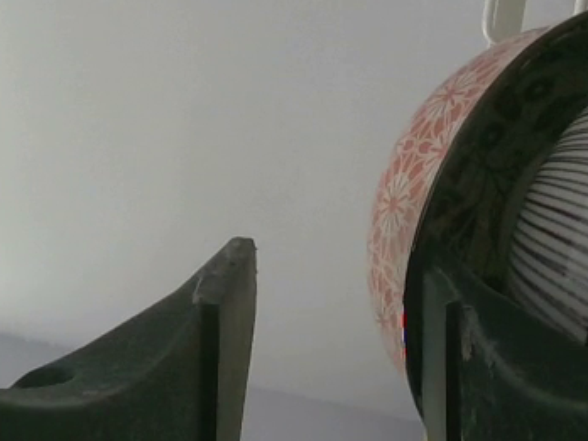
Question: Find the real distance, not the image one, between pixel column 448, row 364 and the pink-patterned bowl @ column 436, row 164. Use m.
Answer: 0.044 m

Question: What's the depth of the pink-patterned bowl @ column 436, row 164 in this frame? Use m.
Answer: 0.129 m

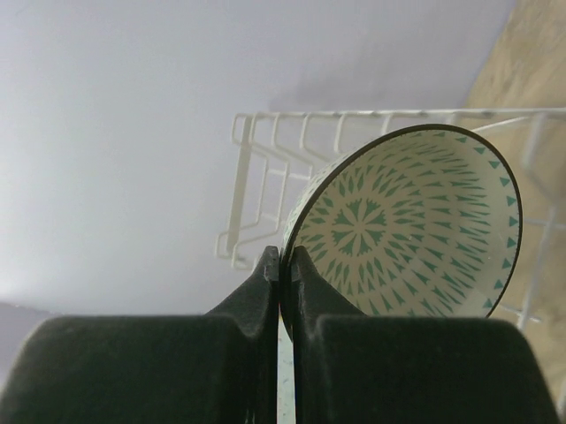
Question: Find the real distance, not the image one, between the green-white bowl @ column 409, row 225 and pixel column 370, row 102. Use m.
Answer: 0.202 m

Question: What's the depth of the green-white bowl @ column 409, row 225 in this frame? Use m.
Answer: 0.184 m

